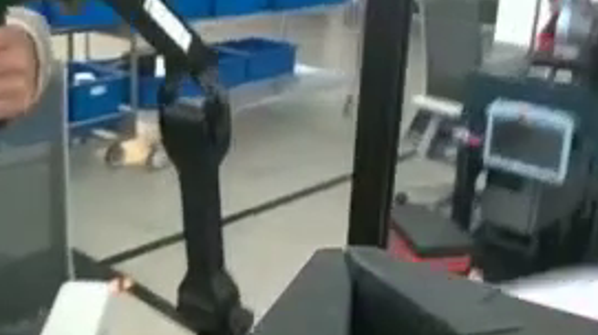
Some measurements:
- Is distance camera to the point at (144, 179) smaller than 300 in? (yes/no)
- Yes
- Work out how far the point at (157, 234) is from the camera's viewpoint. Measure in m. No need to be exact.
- 3.21 m
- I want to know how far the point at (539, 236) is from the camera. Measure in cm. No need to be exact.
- 281 cm
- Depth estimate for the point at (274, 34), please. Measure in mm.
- 4764 mm
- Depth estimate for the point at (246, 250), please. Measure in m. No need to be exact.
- 3.06 m
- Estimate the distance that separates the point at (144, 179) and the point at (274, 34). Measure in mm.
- 1485 mm
